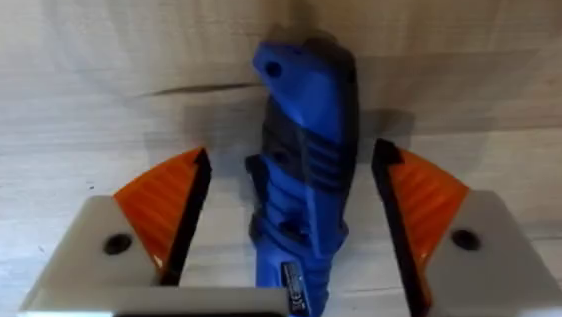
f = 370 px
### distance from the surface at x=240, y=76 to the surface at x=228, y=277? Answer in a sentence.
I get 15.1 centimetres.

### Please report the distance between the lens and the surface at x=8, y=167. Answer in a sentence.
The depth is 21.1 centimetres.

### depth of the surface at x=508, y=198 relative to the surface at x=240, y=76, how much more
Answer in a sentence.
The surface at x=508, y=198 is farther by 5.0 centimetres.

### How far does the surface at x=508, y=198 sit from the surface at x=354, y=268? Tell me briefly.
11.3 centimetres or so.

### Please report the distance between the lens and the surface at x=228, y=277. Tell me briefly.
26.6 centimetres, roughly.

